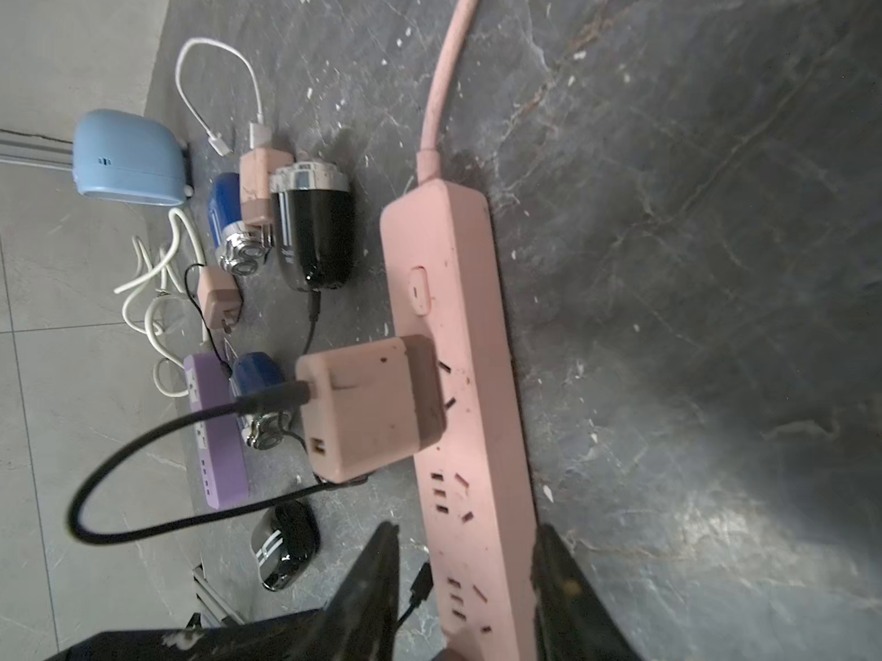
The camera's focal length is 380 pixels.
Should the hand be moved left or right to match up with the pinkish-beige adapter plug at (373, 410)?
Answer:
Left.
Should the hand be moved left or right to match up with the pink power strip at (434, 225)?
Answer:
Left.
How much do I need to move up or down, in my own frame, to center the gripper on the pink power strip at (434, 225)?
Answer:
5.4 centimetres up.
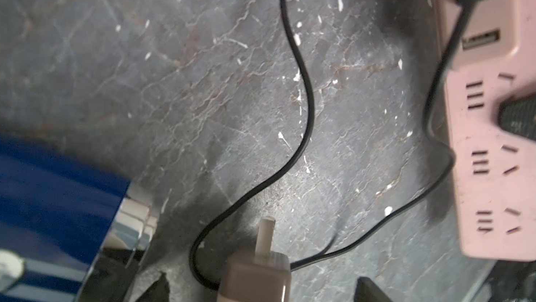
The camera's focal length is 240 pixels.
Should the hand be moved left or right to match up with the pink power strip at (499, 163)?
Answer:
Right.
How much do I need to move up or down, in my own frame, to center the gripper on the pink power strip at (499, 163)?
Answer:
1.5 centimetres up.
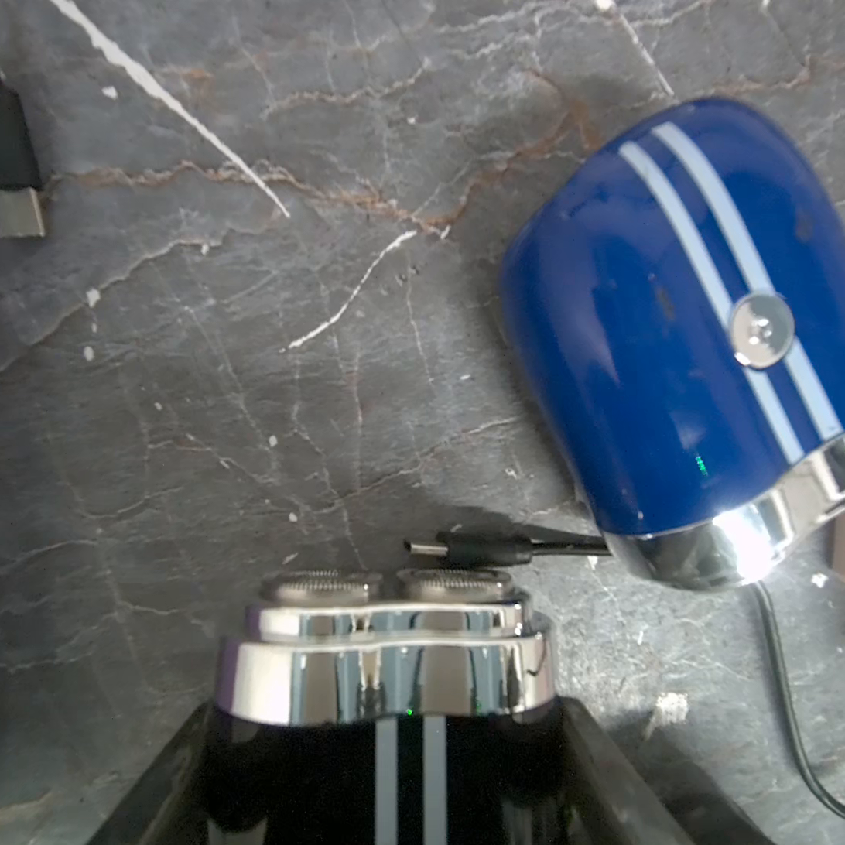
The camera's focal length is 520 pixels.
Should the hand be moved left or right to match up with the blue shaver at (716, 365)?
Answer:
Right.
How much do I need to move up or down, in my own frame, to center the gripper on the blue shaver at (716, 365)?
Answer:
6.3 centimetres up.
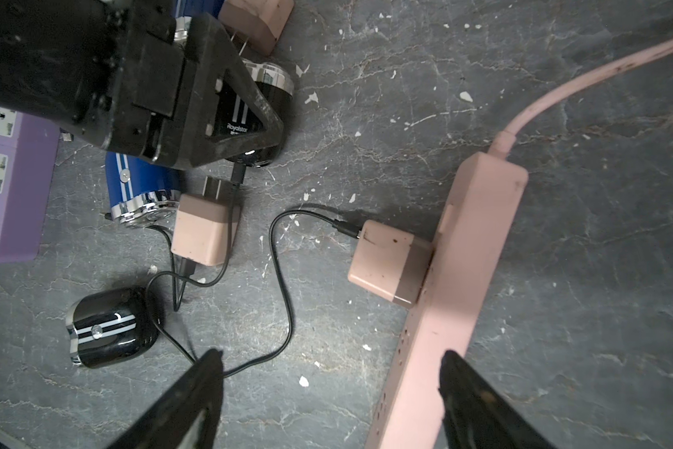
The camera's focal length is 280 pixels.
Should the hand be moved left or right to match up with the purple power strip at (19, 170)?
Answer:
Left.
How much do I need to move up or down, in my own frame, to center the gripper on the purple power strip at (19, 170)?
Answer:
0.1 centimetres up.
